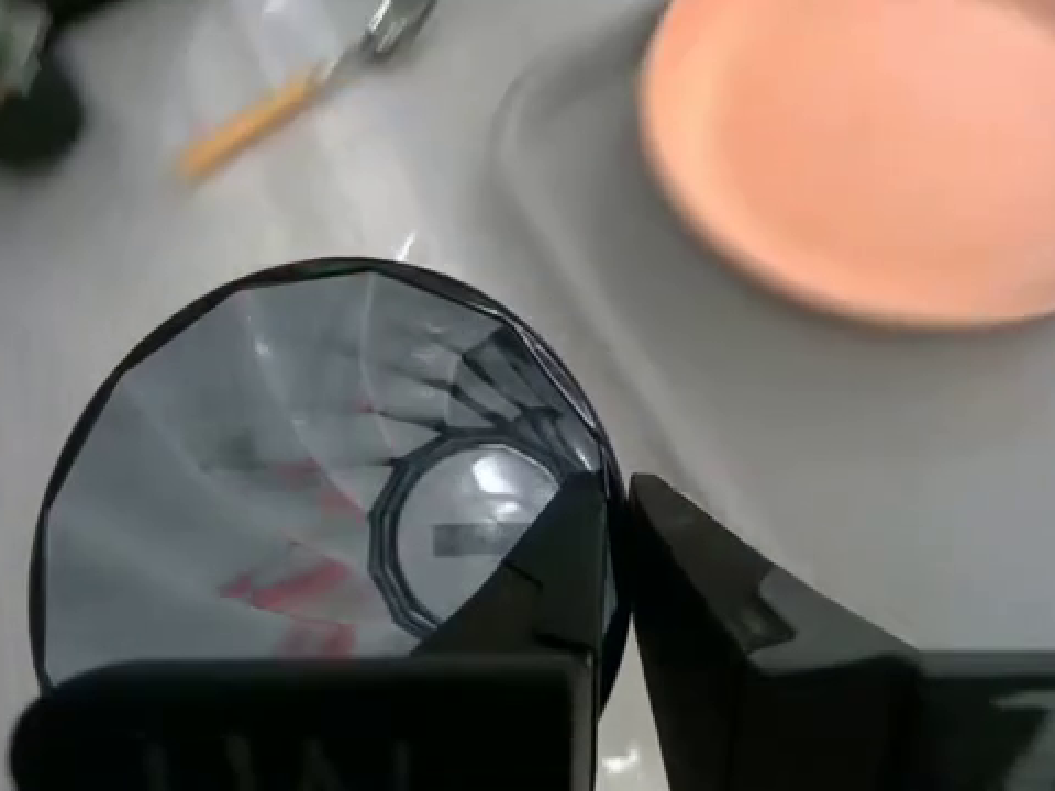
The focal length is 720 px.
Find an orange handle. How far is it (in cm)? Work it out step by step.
Location: (267, 117)
Edge pixels: (184, 170), (319, 80)
Apparent size = sqrt((319 - 184)**2 + (170 - 80)**2) = 162 px
Actual size ~ 9.9 cm
Distance from the camera = focal length * actual size / apparent size = 720 * 9.9 / 162 = 44.0 cm
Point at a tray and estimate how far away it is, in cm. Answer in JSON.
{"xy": [1003, 482], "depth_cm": 27.5}
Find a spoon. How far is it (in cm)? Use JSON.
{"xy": [198, 157], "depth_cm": 43.2}
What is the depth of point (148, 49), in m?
0.48
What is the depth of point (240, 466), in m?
0.13
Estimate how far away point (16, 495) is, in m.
0.37
